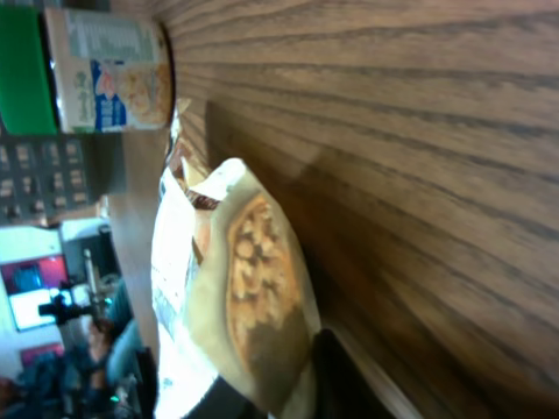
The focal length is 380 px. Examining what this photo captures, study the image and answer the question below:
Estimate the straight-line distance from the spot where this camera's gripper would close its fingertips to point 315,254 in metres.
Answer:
0.03

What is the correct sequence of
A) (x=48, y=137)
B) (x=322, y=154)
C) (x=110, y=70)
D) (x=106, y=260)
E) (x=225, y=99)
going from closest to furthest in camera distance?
(x=322, y=154) < (x=225, y=99) < (x=110, y=70) < (x=48, y=137) < (x=106, y=260)

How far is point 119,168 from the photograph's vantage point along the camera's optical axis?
1.575 feet

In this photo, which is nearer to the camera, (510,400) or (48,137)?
(510,400)

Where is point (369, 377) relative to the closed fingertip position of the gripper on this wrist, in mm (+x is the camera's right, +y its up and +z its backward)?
(19, -9, -1)

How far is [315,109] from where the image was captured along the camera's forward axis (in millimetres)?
102

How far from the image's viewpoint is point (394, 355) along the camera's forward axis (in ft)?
0.29

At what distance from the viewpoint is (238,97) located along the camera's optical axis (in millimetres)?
143

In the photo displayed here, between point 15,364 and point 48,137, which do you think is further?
point 15,364

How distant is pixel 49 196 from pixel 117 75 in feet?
1.00

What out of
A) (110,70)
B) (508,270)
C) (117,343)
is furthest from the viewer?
(117,343)

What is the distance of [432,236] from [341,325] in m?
0.04

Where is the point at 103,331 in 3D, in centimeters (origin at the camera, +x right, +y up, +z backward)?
(-86.1, -59.5, -188.3)

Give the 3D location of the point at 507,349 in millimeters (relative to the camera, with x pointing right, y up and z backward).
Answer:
(39, -24, -62)

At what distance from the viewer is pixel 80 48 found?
7.56 inches

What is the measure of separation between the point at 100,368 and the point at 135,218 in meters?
1.60

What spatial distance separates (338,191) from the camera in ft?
0.32

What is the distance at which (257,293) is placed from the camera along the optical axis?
7.8cm

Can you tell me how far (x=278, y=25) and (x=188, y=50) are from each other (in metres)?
0.09

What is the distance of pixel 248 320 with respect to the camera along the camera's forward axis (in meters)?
0.07

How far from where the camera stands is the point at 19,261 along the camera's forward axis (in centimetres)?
274.9

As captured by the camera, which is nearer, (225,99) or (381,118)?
(381,118)

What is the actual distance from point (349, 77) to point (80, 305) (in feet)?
8.50

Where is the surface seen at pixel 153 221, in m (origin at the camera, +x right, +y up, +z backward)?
(-0.108, -0.010, -0.328)

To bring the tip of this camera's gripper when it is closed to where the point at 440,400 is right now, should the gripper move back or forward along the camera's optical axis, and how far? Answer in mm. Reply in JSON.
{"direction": "back", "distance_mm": 18}

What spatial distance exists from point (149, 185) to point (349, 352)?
0.26 metres

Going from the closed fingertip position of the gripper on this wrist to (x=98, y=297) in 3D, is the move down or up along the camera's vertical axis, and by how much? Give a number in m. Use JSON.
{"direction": "down", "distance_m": 0.502}
